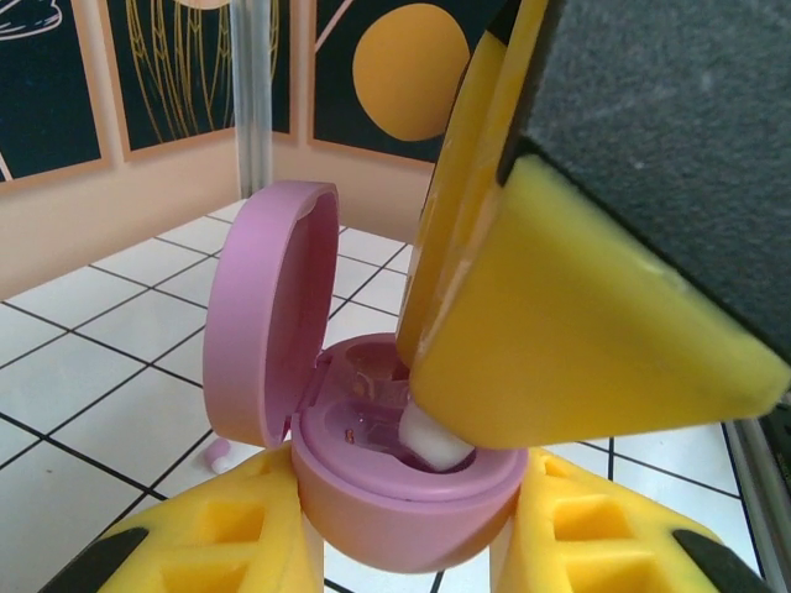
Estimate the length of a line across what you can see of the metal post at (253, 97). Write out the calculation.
Actual span ~ 5.7 cm
Edges: (234, 99), (271, 97)
Span in the image = sqrt((271 - 234)**2 + (99 - 97)**2) = 37 px
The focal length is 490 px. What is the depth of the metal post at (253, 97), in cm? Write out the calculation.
Distance = focal length * actual span / span in the image = 490 * 5.7 / 37 = 75.5 cm
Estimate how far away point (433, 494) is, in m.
0.065
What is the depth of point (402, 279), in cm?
63.4
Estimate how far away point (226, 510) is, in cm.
6.8
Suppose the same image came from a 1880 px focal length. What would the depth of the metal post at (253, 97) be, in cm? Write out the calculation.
Distance = focal length * actual span / span in the image = 1880 * 5.7 / 37 = 289.6 cm
